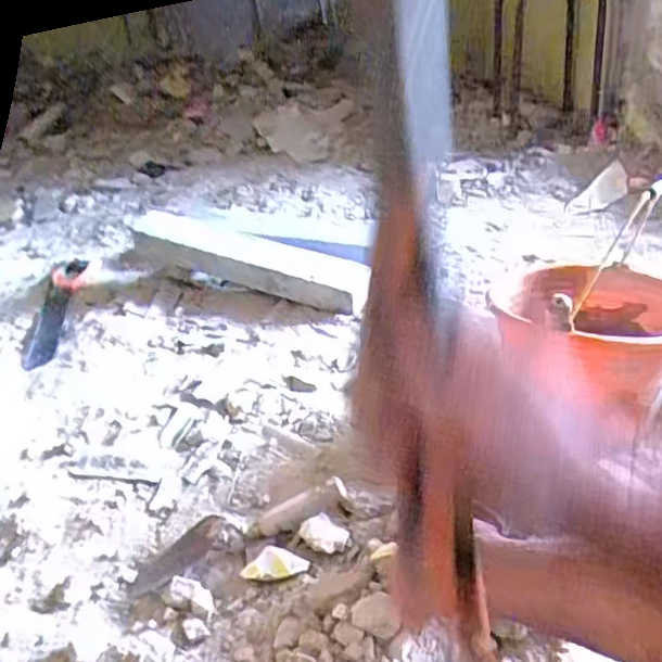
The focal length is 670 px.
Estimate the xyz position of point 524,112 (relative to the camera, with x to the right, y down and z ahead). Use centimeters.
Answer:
(58.0, -65.5, 200.8)

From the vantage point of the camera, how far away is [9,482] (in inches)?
43.49

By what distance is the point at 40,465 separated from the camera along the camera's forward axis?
113.2cm

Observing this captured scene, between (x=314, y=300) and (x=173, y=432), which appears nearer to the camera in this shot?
(x=173, y=432)

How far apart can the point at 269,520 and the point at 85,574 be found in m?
0.265

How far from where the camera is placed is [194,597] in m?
0.830

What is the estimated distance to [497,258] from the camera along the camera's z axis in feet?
5.423

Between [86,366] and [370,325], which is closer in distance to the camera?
[370,325]

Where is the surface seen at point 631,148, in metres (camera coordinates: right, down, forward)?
(0.911, -0.555, 2.035)

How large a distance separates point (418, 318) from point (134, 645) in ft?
2.365

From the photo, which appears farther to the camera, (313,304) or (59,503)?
(313,304)

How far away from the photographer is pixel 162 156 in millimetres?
2453

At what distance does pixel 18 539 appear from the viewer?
982mm

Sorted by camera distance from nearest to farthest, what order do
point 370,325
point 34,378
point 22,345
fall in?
point 370,325 → point 34,378 → point 22,345

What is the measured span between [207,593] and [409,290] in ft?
2.320

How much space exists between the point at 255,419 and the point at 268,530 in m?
0.277

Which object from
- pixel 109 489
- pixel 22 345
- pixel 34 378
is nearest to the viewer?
pixel 109 489

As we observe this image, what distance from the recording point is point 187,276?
1589 millimetres

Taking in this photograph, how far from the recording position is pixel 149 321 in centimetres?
147.0

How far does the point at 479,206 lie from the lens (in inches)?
74.49

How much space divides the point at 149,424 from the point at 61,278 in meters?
0.763

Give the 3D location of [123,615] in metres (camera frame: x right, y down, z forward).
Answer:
(-0.266, 0.365, 0.859)

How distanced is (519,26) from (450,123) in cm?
78.5
